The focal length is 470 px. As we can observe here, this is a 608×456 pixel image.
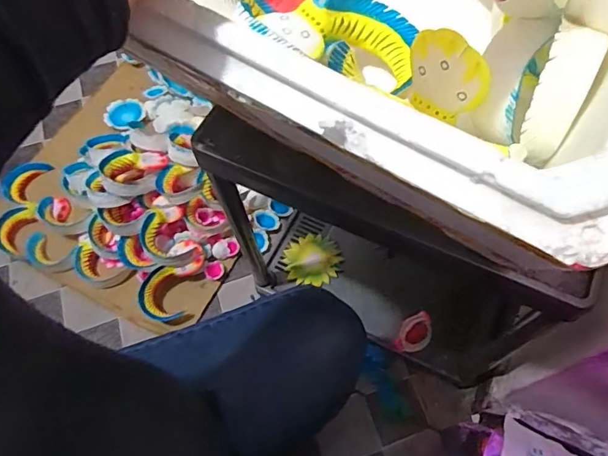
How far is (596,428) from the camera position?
67.6 centimetres

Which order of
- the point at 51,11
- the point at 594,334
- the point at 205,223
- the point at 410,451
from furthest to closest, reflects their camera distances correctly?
the point at 205,223 → the point at 410,451 → the point at 594,334 → the point at 51,11

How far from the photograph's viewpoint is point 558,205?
19.7 cm

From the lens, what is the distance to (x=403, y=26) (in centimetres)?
48.2

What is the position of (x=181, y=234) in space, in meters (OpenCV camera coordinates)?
(-0.272, 0.015, 1.076)

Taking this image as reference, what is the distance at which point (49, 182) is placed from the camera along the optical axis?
1.209 m

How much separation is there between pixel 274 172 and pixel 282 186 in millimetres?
18

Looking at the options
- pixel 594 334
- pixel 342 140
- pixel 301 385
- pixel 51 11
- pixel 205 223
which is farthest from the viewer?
pixel 205 223

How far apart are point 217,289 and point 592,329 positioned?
75.9cm

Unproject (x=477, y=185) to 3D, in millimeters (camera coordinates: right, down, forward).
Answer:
(82, -20, 216)

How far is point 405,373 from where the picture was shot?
914mm

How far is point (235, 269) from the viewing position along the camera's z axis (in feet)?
3.511

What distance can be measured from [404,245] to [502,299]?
0.442 m

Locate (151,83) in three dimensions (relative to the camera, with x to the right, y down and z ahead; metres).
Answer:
(-0.418, -0.398, 1.333)

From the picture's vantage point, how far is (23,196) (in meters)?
1.183

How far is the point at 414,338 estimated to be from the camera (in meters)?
0.893

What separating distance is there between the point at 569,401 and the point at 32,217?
1.154m

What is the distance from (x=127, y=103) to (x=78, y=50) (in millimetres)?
1141

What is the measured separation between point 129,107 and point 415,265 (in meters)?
0.855

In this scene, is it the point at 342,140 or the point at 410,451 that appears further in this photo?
the point at 410,451

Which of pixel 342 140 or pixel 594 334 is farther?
pixel 594 334

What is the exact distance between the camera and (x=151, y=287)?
3.305ft

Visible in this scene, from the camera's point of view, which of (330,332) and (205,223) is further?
(205,223)
